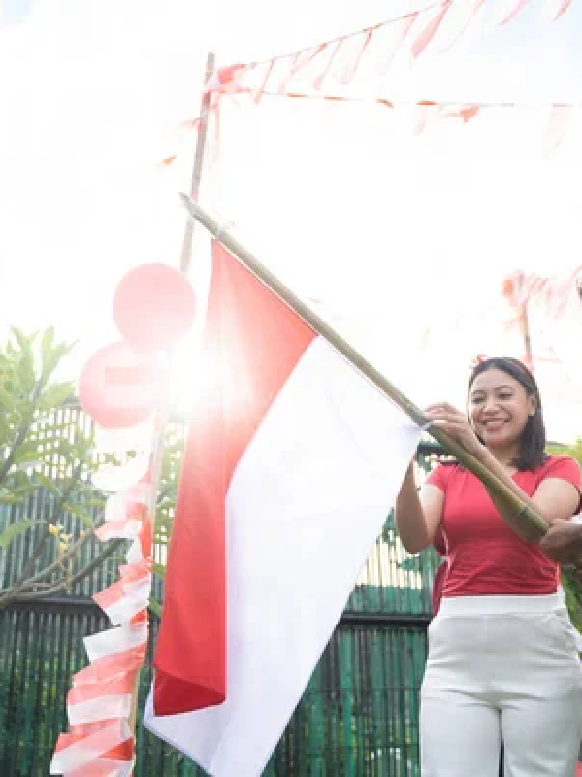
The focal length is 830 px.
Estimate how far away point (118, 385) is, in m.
2.631
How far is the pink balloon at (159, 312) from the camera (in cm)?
255.9
